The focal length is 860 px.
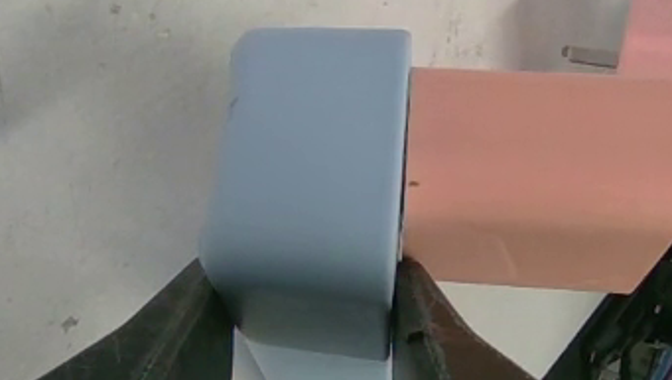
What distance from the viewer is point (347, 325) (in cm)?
12.9

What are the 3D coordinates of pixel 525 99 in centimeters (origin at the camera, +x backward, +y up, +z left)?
(-13.3, 1.4, -3.0)

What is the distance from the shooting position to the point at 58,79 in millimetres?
187

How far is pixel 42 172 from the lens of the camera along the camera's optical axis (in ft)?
0.62

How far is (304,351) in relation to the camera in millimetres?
147

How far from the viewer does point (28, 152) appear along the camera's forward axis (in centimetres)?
18.7

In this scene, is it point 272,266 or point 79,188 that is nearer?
point 272,266

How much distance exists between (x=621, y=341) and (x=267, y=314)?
17.00 inches

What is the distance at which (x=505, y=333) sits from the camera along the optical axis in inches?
15.80

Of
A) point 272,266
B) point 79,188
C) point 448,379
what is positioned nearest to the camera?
point 448,379

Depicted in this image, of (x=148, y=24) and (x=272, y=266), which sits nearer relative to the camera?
(x=272, y=266)

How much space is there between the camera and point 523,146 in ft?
0.42

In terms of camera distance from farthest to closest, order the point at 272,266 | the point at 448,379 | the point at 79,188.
1. the point at 79,188
2. the point at 272,266
3. the point at 448,379

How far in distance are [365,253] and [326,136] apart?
0.02 meters

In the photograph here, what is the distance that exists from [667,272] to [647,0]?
0.870 ft

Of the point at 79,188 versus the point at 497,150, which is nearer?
the point at 497,150

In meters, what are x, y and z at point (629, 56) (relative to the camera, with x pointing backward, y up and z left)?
(-0.286, 0.045, -0.099)

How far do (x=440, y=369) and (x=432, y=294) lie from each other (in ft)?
0.09

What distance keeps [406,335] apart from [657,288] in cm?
45.0

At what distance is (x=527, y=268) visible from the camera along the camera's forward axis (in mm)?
146

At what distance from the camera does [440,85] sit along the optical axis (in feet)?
0.44

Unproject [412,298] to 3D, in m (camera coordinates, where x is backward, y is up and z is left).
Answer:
(-0.119, -0.015, -0.011)

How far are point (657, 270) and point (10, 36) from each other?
0.44 metres
